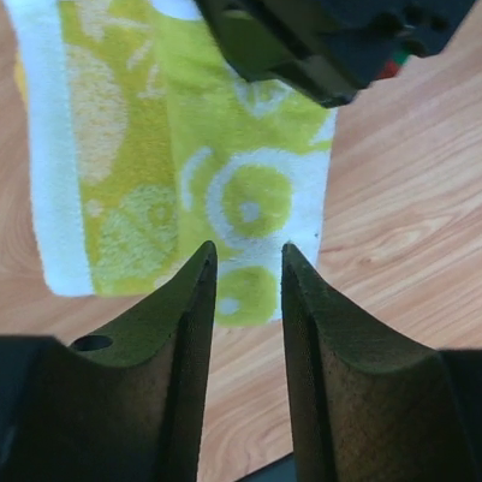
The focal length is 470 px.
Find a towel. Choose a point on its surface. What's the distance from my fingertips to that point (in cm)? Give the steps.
Where the fingertips would meet: at (248, 261), depth ≈ 14.9 cm
Towel: at (162, 154), depth ≈ 18.3 cm
Forward = object depth − fingertip depth = 18.3 − 14.9 = 3.4 cm
Right of the fingertips ≈ -3.4 cm
Down from the fingertips ≈ -3.7 cm
Distance = √(forward² + right² + down²) = √(3.4² + (-3.4)² + (-3.7)²) = 6.1 cm
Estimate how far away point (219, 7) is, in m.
0.12
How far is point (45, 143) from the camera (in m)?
0.18
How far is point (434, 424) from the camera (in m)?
0.04
